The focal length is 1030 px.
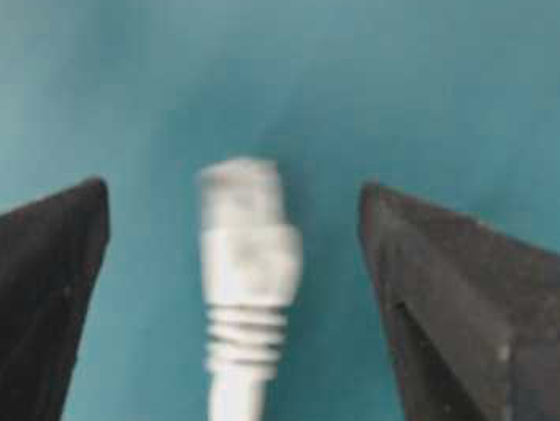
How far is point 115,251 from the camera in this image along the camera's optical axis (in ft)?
0.613

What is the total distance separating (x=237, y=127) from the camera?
0.633ft

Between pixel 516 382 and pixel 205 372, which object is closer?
pixel 516 382

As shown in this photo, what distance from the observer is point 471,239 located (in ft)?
0.363

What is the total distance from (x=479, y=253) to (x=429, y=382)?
27 mm

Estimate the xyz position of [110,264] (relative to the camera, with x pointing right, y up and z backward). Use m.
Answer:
(-0.031, -0.010, -0.186)

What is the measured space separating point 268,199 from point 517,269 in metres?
0.087

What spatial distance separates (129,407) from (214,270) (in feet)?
0.094

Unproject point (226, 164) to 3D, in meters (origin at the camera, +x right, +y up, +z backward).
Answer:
(-0.010, 0.008, -0.187)

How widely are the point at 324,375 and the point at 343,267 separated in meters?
0.020

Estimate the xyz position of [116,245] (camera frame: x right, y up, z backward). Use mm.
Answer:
(-30, -6, -187)

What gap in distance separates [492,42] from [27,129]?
0.090 meters

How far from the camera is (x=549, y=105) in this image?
0.197m

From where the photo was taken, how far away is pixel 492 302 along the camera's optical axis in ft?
0.298

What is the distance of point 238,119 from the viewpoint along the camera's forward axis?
0.634 feet

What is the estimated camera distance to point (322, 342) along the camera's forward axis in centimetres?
18.6

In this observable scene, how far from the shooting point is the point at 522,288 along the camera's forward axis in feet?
0.309

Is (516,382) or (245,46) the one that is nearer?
(516,382)

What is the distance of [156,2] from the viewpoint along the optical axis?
197mm

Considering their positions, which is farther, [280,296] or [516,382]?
[280,296]

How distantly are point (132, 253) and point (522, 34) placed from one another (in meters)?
0.086
